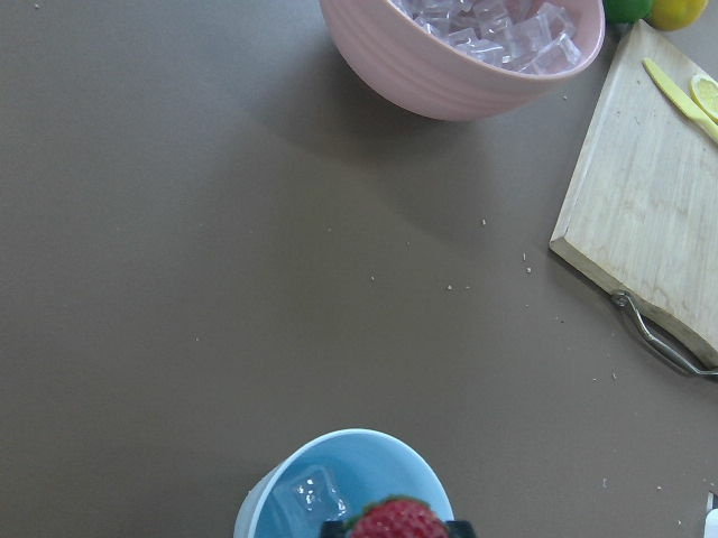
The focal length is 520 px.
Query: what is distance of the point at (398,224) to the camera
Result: Around 337 millimetres.
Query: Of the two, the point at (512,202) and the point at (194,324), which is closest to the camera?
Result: It's the point at (194,324).
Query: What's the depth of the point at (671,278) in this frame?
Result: Roughly 404 millimetres from the viewpoint.
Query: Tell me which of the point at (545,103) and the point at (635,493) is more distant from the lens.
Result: The point at (545,103), by depth.
